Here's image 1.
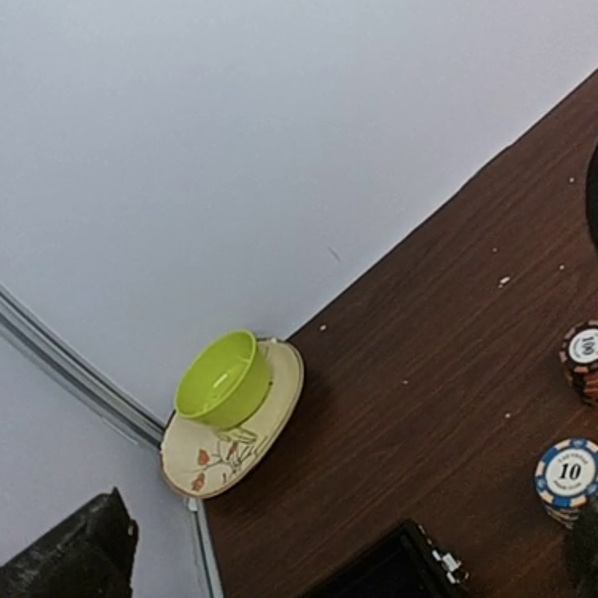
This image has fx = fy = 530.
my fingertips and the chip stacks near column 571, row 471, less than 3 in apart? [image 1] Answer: no
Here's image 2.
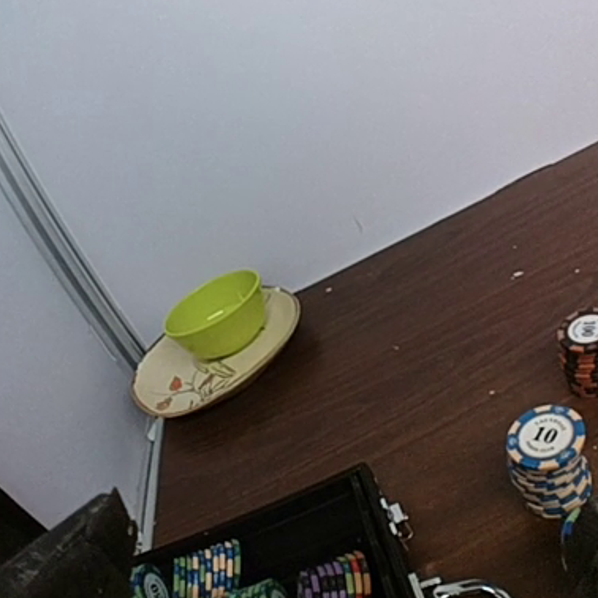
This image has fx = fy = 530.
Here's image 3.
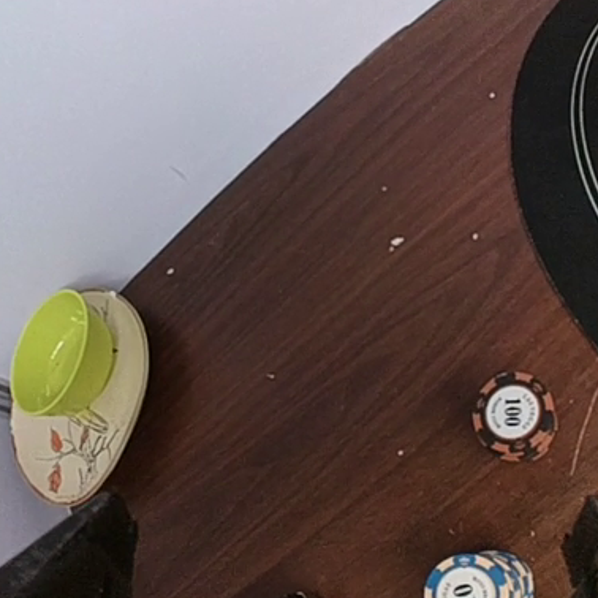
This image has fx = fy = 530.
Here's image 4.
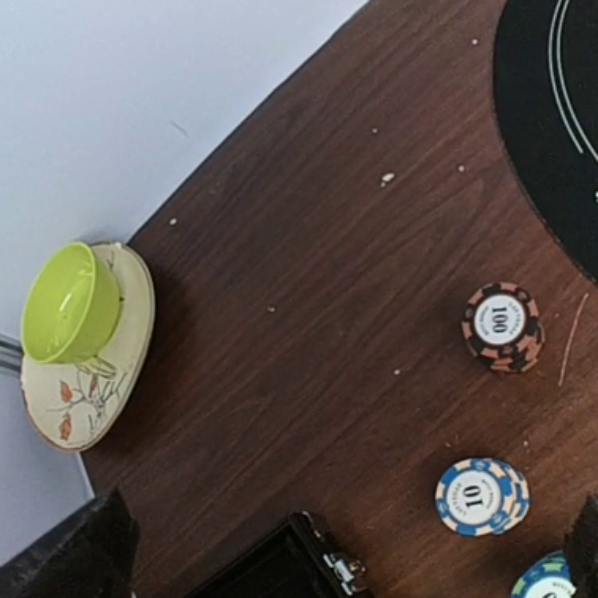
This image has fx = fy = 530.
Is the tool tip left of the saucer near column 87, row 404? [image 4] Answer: no
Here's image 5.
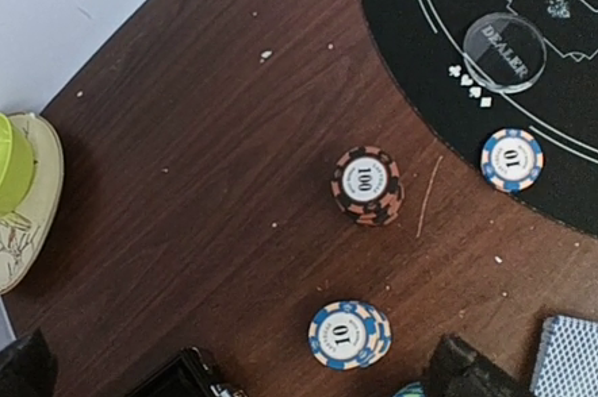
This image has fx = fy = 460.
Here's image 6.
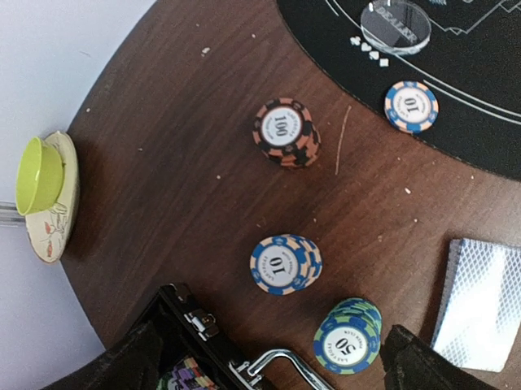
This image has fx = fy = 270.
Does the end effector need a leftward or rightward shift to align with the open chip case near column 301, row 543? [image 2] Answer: left
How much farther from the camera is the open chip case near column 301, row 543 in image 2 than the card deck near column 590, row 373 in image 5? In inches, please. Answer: 4
